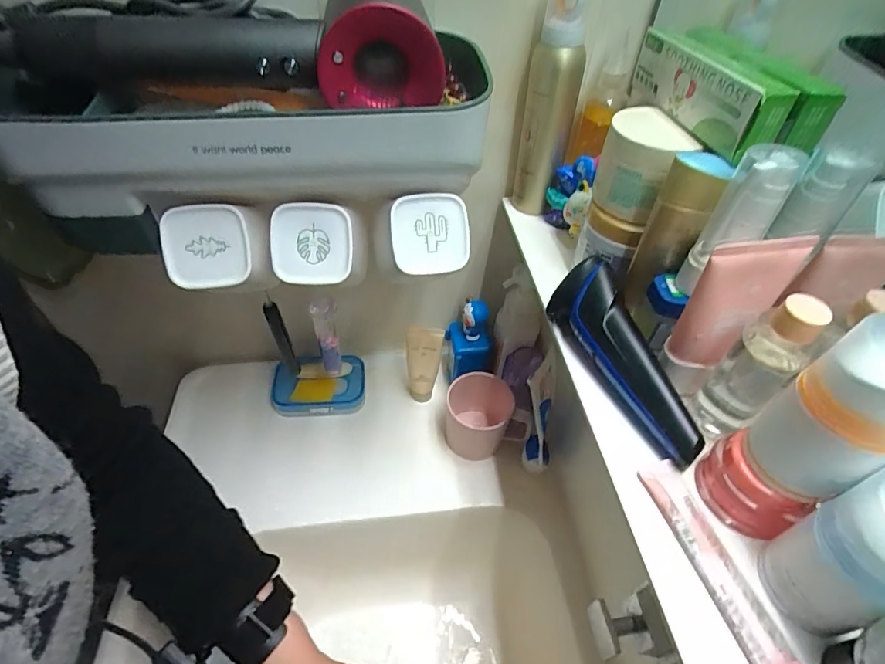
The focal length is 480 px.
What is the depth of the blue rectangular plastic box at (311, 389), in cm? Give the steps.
Edges: (270, 389), (365, 383)
True span ~ 12.1 cm
Span in pixels = sqrt((365 - 270)**2 + (389 - 383)**2) = 95 px
Depth = focal length * true span / span in pixels = 480 * 12.1 / 95 = 61.1 cm
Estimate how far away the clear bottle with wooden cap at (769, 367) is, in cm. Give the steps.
Edges: (699, 427), (825, 302)
True span ~ 10.6 cm
Span in pixels = sqrt((825 - 699)**2 + (427 - 302)**2) = 177 px
Depth = focal length * true span / span in pixels = 480 * 10.6 / 177 = 28.7 cm
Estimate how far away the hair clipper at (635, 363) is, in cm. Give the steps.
Edges: (566, 276), (704, 447)
True span ~ 14.8 cm
Span in pixels = sqrt((704 - 566)**2 + (447 - 276)**2) = 220 px
Depth = focal length * true span / span in pixels = 480 * 14.8 / 220 = 32.3 cm
